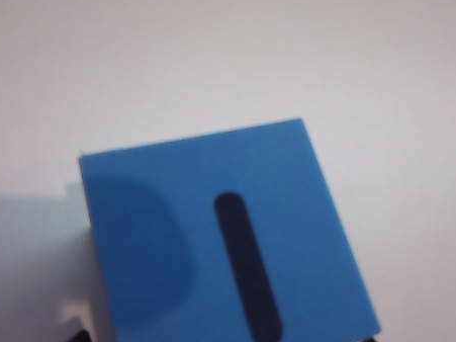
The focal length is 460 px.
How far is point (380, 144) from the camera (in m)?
0.177
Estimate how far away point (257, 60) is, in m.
0.176
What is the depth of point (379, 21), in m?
0.204
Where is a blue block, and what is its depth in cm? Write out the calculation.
Position in the image: (235, 286)
Endpoints: (106, 288), (345, 237)
Apparent size = sqrt((345 - 106)^2 + (288 - 237)^2) = 244 px
Actual size: about 5.0 cm
Distance from the camera = focal length * actual size / apparent size = 460 * 5.0 / 244 = 9.4 cm
